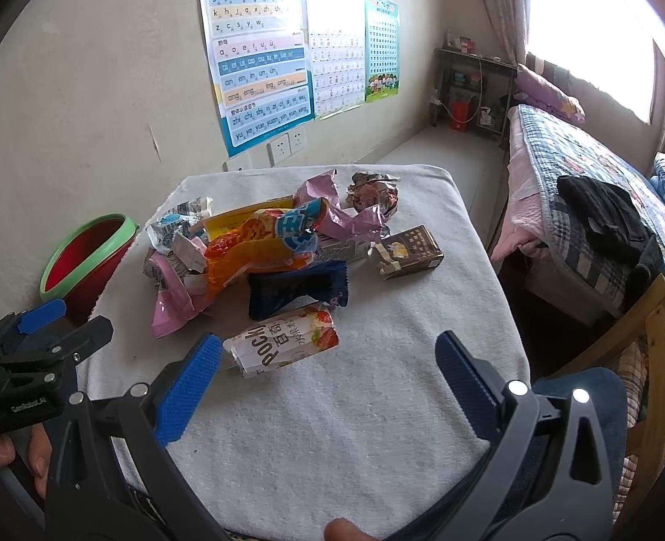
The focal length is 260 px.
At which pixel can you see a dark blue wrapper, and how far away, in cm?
(296, 286), 22.9 cm

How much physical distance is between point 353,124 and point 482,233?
2.477 ft

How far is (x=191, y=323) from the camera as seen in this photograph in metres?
0.253

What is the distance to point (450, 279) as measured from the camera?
0.281 metres

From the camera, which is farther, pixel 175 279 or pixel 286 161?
pixel 286 161

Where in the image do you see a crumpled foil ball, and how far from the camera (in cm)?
[373,194], 31.6 cm

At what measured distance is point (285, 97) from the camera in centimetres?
70.0

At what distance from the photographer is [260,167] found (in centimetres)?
77.3

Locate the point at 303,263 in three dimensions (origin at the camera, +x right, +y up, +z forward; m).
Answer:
(-0.026, 0.007, 0.237)

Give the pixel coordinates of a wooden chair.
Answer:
(657, 354)

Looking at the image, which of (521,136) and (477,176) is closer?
(521,136)

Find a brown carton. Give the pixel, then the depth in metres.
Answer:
(409, 252), 0.281 metres

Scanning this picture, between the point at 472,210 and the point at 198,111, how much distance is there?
1.163 metres

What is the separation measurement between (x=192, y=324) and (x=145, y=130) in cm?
49.0

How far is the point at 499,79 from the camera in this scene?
1422mm

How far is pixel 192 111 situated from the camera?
49.1cm

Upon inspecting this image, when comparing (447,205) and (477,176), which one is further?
(477,176)

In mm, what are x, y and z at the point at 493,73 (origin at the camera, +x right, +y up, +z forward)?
(1377, 1634, 1407)

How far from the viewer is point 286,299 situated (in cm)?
23.7

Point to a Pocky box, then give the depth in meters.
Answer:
[283, 344], 0.198 meters

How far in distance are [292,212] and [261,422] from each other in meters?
0.183

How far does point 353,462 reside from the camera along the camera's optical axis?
0.165 meters

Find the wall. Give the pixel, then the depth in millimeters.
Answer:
(159, 84), 378 millimeters
